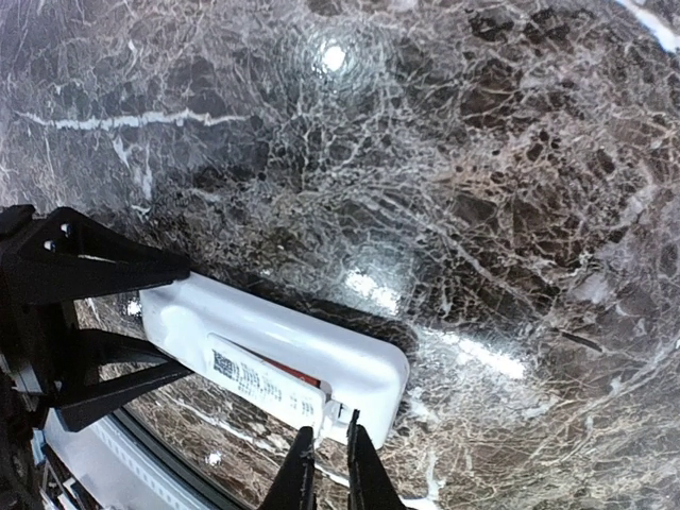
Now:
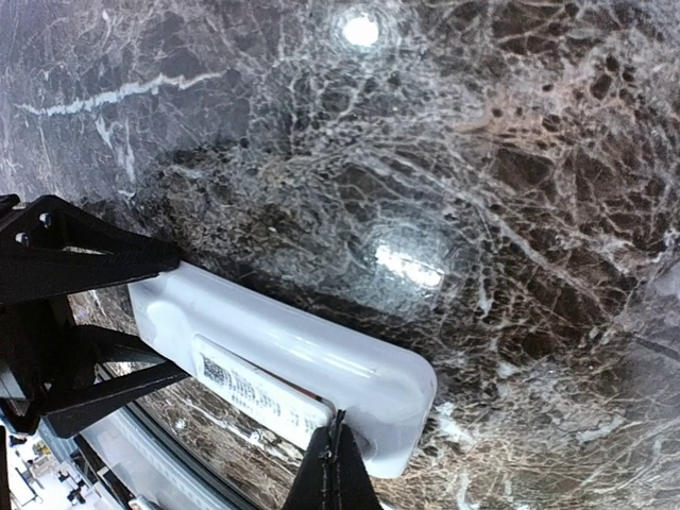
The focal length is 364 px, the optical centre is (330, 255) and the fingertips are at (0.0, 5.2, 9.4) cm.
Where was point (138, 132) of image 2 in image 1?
[159, 156]
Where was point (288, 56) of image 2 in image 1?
[305, 112]
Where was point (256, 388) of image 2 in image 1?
[262, 377]
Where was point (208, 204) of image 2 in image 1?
[224, 224]
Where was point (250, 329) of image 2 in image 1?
[260, 326]
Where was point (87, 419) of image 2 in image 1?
[97, 412]
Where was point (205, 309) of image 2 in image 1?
[218, 312]
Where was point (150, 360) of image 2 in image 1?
[153, 360]
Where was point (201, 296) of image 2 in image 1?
[214, 301]
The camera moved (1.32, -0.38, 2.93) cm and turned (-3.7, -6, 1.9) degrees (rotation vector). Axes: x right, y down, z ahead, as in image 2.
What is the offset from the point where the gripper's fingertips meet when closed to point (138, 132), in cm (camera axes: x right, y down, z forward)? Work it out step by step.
Match in image 1: (159, 156)
Lens distortion: too large to triangulate
Depth ≈ 13.0 cm
Right of the camera ≈ -7.9 cm
Down from the camera ≈ -5.1 cm
Offset = (right, down, depth) - fingertips = (-7.9, -5.1, 13.0) - (0.0, 5.2, 9.4) = (-7.9, -10.3, 3.6) cm
Between the fingers? no
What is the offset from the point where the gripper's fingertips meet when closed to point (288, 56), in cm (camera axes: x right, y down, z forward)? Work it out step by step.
Match in image 1: (305, 112)
Lens distortion: significant, but it mostly cancels in the depth
Without the rotation = (305, 112) rotated by (3.7, 6, -1.9) degrees = (338, 85)
Parallax in x = 338 - 288 = 50 px
Pixels from centre = 338 - 330 = 8 px
Depth = (focal length × move right - pixels from centre × move ahead) / parallax = (364 × 1.32 - 8 × 2.93) / 50 = (480.48 - 23.44) / 50 = 457.04 / 50 = 9.1 cm
Right of the camera ≈ -1.2 cm
Down from the camera ≈ -5.6 cm
Offset = (right, down, depth) - fingertips = (-1.2, -5.6, 9.1) - (0.0, 5.2, 9.4) = (-1.2, -10.8, -0.3) cm
Between the fingers? no
